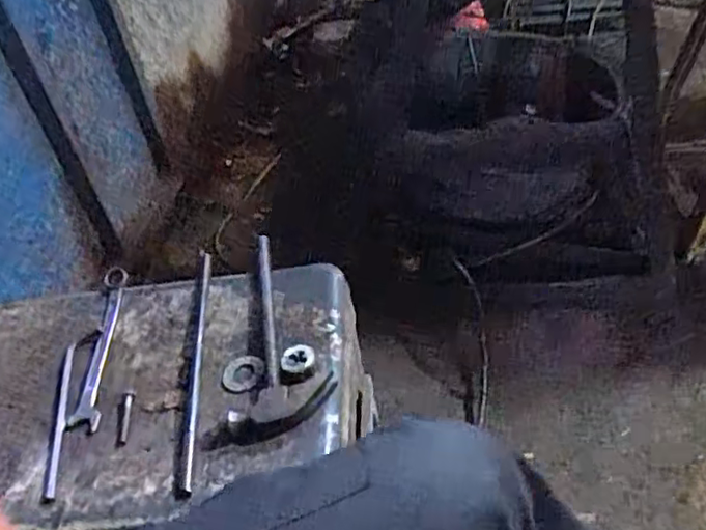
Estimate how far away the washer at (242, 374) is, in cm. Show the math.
Endpoints: (221, 374), (264, 374)
Actual span ≈ 4.3 cm
Span in the image = 264 - 221 = 43 px
Focal length ≈ 660 px
Distance from the camera = focal length · actual span / span in the image = 660 · 4.3 / 43 = 66.0 cm
